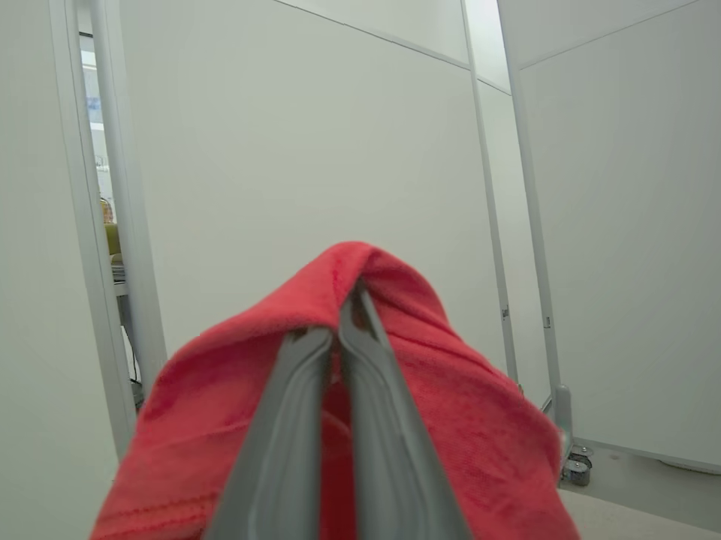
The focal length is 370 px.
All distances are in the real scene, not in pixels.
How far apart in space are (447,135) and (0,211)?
3.216 ft

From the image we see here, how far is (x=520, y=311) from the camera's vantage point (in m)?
1.174

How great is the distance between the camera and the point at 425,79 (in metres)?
1.003

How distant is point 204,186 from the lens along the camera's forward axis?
57.9 centimetres

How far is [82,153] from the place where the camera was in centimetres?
47.1

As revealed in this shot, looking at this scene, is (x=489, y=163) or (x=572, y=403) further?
(x=489, y=163)

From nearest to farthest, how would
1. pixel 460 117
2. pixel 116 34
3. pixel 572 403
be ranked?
1. pixel 116 34
2. pixel 572 403
3. pixel 460 117

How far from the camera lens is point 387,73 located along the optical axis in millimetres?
900

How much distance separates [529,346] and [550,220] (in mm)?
421

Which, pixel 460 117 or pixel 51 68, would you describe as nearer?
pixel 51 68

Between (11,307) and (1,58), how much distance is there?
308mm

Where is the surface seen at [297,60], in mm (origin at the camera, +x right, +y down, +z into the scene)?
(-123, -412, 725)

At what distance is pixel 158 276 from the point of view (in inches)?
20.51

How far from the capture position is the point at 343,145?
30.77 inches

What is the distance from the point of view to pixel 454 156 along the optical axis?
1.060 meters

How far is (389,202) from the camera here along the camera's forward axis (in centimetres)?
86.1

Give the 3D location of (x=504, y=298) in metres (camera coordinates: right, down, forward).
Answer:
(0.439, 0.090, 1.128)

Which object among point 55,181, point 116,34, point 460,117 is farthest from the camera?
point 460,117

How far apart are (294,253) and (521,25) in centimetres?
87.0

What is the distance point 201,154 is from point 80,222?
8.12 inches

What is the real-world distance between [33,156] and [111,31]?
0.224 meters

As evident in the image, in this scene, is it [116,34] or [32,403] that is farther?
[116,34]

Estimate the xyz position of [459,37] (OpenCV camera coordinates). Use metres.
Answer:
(0.296, -0.697, 1.123)
